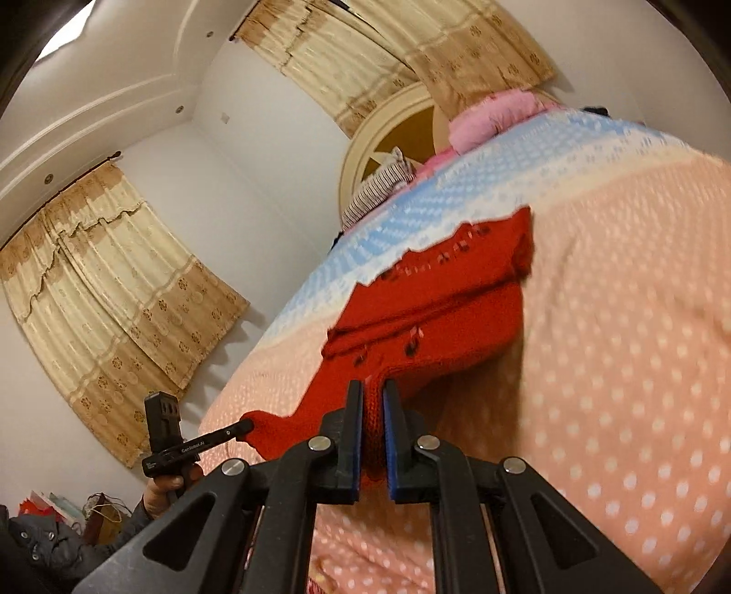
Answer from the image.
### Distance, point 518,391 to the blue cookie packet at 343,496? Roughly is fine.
I can't see the blue cookie packet here.

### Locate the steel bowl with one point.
There isn't a steel bowl in this view.

